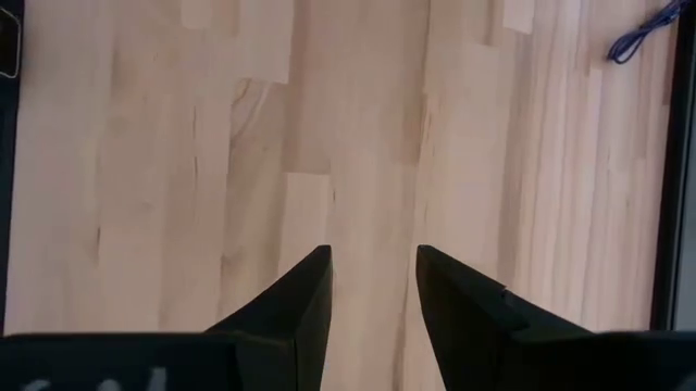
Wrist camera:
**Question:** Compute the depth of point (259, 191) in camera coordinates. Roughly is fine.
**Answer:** 32 cm

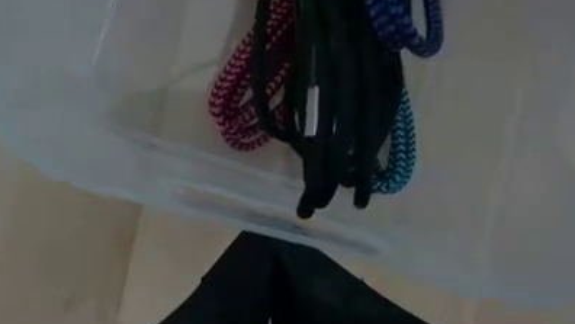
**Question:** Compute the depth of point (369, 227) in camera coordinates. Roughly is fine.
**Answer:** 19 cm

